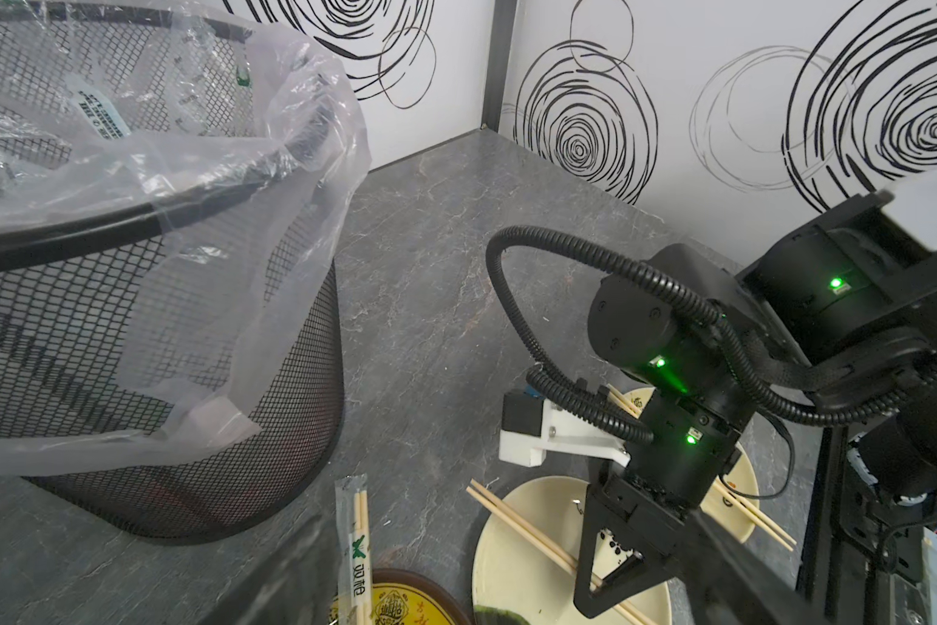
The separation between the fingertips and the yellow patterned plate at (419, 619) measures 0.255 m.
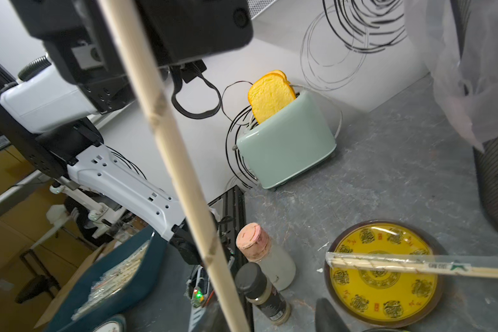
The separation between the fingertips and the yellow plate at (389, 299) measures 0.251 m.
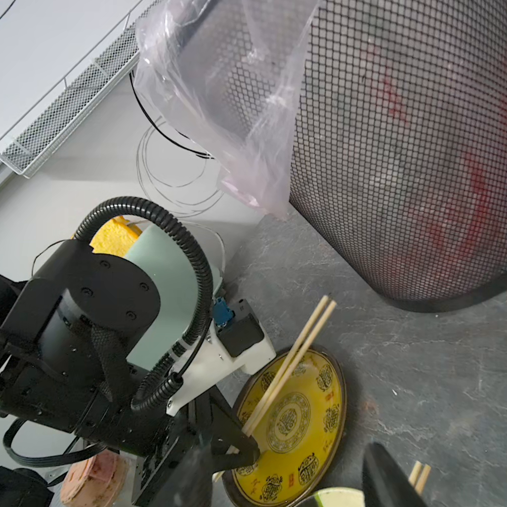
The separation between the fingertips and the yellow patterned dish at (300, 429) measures 0.232 m.
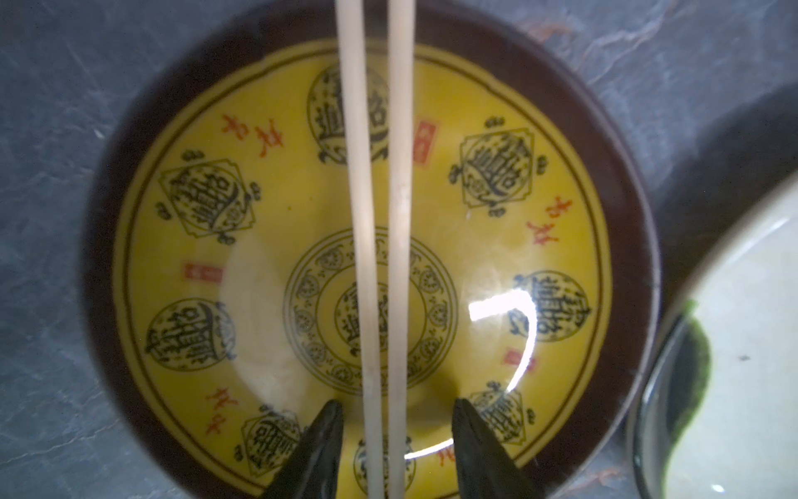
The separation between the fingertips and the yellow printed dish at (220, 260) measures 0.072 m.
